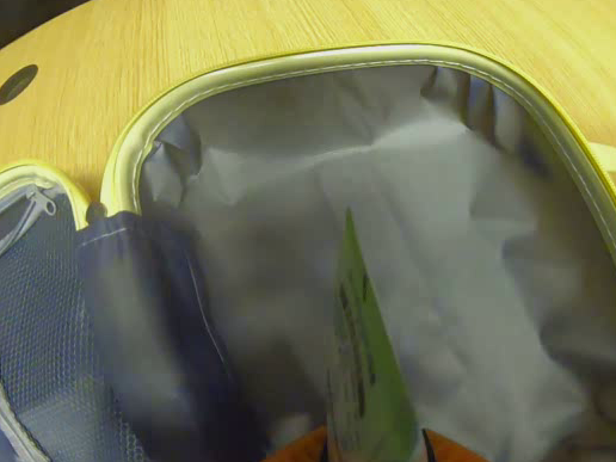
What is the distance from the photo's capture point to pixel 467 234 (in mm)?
205

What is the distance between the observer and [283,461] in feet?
0.332

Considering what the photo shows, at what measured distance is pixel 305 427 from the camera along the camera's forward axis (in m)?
0.162

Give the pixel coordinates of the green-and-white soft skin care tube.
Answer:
(363, 376)

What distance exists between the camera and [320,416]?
6.49 inches
